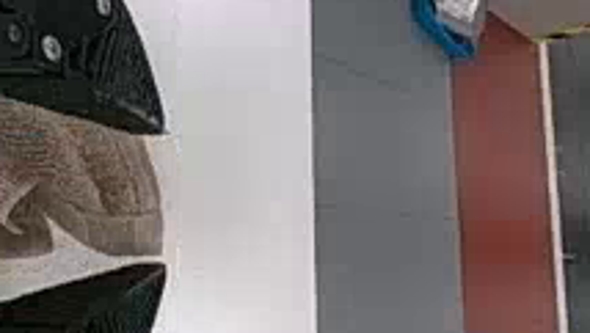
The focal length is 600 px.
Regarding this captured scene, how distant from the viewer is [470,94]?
2188mm

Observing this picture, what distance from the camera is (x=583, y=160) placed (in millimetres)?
3021

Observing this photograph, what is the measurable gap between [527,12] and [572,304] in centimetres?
135.7

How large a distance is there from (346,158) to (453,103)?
0.661 metres

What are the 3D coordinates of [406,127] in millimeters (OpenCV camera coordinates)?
(350, -120, 1843)

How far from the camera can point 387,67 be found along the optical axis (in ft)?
5.954

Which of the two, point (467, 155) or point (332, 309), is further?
point (467, 155)

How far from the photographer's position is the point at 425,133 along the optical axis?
192.1cm

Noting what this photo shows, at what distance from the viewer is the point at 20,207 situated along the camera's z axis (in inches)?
9.19

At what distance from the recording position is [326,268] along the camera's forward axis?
150.0cm

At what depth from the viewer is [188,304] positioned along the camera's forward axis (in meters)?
0.271

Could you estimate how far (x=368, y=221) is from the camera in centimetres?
164.1

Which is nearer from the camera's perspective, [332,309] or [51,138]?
[51,138]

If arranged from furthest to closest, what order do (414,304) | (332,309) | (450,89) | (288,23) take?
(450,89)
(414,304)
(332,309)
(288,23)

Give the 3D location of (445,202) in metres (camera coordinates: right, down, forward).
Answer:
(0.502, 0.119, 1.948)

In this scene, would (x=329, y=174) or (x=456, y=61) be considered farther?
(x=456, y=61)

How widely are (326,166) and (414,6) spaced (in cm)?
74.1

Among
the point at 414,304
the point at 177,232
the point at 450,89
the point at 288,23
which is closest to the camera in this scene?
the point at 177,232

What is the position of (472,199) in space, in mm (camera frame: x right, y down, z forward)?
(641, 119, 2091)

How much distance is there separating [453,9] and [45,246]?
6.279 ft

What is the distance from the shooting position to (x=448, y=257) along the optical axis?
6.298ft

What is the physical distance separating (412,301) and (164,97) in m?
1.573

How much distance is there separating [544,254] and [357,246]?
130.3 centimetres
